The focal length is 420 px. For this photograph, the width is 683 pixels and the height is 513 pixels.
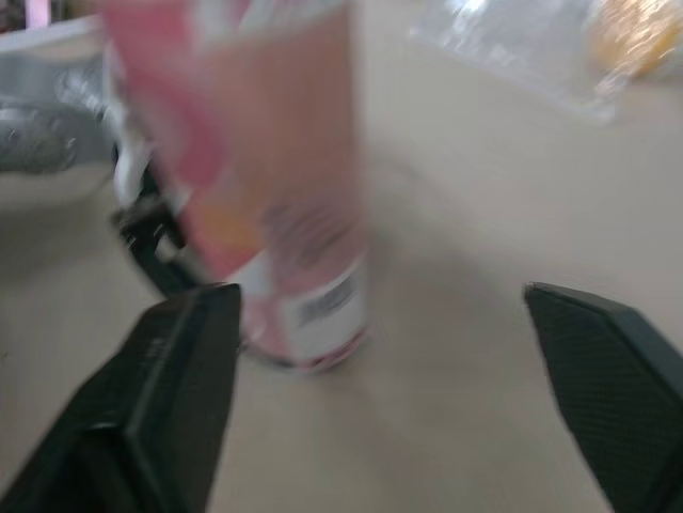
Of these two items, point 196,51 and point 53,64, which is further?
point 53,64

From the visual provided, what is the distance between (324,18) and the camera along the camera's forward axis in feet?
0.303

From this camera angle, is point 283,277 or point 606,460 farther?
point 283,277

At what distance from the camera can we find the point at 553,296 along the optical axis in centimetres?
9.0

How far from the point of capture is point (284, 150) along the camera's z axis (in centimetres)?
10.5

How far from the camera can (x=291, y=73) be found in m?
0.094

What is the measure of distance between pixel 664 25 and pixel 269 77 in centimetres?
38.7

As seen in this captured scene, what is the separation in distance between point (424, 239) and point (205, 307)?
172mm

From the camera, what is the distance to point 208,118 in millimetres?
97

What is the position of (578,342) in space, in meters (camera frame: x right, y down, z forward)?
(0.045, 0.017, 0.080)

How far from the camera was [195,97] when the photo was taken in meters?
0.094

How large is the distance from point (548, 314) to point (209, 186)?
8.9cm

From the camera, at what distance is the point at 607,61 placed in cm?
35.5

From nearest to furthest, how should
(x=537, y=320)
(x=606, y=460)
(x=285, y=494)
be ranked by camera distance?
(x=606, y=460) < (x=537, y=320) < (x=285, y=494)

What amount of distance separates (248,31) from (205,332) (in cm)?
6.1

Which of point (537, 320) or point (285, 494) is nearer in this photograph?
point (537, 320)

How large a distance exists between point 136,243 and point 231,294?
12.2cm

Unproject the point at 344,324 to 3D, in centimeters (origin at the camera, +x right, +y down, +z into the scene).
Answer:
(0.0, 2.6, 16.3)

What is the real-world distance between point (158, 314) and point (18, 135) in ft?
0.718

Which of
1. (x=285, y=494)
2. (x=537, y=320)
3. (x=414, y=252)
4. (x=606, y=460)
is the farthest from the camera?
(x=414, y=252)

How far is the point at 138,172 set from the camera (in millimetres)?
202

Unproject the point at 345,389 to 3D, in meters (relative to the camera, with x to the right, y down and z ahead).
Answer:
(0.000, 0.055, 0.171)

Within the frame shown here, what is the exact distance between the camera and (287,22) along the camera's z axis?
0.287 feet
